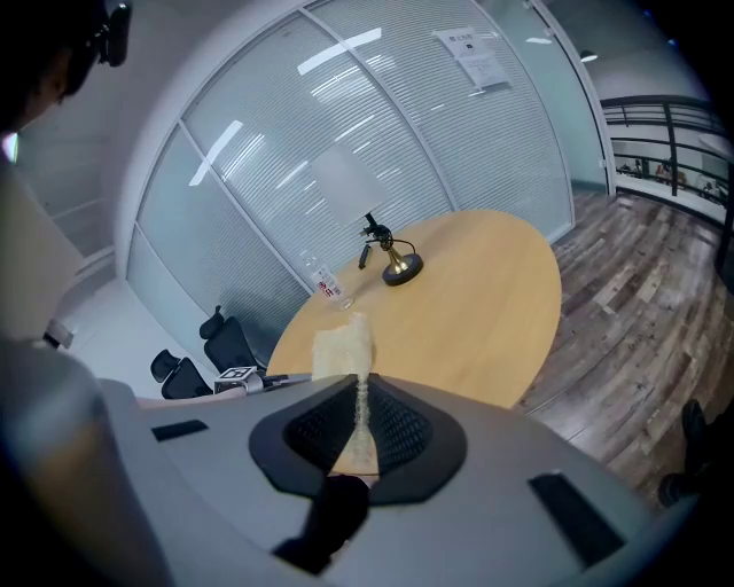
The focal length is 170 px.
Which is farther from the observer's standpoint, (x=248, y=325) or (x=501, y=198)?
(x=248, y=325)

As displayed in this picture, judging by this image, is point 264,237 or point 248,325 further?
point 248,325

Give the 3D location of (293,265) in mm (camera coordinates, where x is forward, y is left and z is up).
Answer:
(1105, 481, 165)

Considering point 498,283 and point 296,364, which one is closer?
point 498,283

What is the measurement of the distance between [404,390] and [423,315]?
26.4cm

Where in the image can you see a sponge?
(342, 341)

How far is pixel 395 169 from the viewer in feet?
2.674

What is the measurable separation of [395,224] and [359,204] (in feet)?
2.113

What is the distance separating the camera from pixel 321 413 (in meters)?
0.069

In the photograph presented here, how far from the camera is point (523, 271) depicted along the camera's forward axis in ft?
0.811

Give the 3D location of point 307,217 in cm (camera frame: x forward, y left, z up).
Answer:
(96.1, 33.9, 43.4)

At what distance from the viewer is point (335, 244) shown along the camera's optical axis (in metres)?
1.037

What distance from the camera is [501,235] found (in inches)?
14.09

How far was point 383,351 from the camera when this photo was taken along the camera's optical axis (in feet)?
1.045

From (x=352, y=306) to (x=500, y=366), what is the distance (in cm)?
43.1

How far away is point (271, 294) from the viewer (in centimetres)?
121.5

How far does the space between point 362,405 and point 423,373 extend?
169mm

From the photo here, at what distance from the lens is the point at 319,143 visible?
0.761 meters
